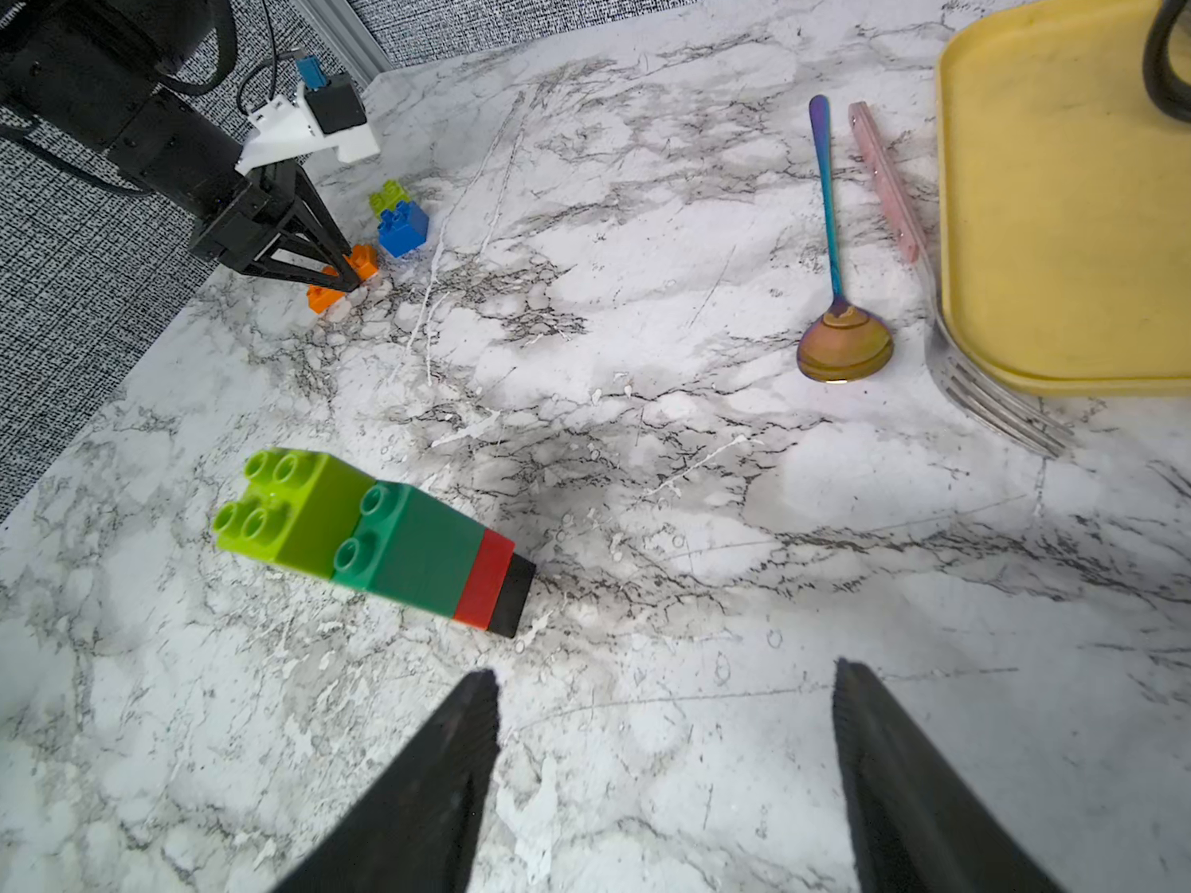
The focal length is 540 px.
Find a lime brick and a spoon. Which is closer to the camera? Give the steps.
Lime brick: at (294, 516), depth ≈ 15.6 cm
Spoon: at (847, 343), depth ≈ 22.7 cm
Depths: 15.6 < 22.7
Answer: lime brick
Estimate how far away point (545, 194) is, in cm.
41.5
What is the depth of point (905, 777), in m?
0.070
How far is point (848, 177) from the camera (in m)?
0.298
